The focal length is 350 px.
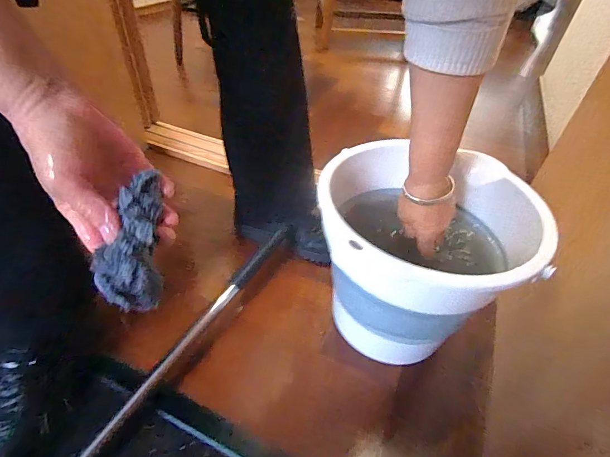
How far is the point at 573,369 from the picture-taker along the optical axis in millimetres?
320

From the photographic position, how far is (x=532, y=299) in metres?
0.435

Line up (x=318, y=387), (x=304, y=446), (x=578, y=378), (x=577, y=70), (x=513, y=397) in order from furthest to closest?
(x=577, y=70), (x=318, y=387), (x=304, y=446), (x=513, y=397), (x=578, y=378)

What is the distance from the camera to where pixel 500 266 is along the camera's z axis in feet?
1.479

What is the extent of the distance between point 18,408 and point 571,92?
1374 mm

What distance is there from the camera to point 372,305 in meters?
0.462

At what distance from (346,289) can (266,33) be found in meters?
0.416

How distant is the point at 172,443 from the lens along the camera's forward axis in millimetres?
423

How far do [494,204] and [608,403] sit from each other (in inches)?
10.54

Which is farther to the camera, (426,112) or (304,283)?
(304,283)

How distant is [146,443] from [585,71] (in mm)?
1329

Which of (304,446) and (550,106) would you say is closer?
(304,446)

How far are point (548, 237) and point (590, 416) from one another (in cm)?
17.0

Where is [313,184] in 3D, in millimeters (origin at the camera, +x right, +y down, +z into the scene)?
(15, -83, 645)

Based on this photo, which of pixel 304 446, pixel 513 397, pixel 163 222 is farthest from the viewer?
pixel 304 446

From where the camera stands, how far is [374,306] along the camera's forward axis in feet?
1.512

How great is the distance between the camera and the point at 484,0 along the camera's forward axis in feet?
0.849

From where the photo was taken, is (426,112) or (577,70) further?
(577,70)

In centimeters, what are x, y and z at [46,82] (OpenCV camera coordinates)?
(-18.4, -10.4, 24.6)

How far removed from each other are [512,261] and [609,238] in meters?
0.113

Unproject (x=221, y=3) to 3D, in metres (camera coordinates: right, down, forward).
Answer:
(-0.124, -0.335, 0.513)

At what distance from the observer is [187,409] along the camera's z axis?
0.452 meters

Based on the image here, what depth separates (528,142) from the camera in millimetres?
1017
